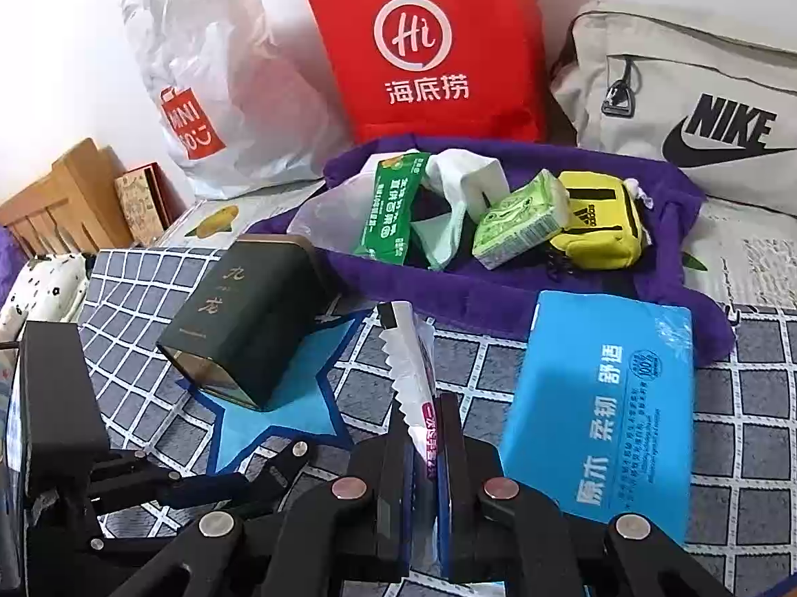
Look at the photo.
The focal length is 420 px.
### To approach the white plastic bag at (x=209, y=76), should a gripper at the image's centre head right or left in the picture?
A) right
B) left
B

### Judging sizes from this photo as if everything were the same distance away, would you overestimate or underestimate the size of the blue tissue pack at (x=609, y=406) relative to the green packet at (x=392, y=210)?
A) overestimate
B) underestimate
A

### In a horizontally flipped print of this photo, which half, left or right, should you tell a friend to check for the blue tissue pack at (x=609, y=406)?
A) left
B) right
A

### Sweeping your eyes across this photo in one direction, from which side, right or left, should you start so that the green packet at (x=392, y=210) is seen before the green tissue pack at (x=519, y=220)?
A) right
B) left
B

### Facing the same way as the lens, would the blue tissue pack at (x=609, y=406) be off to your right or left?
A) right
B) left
A

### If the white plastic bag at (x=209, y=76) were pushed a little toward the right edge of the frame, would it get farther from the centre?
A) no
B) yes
A

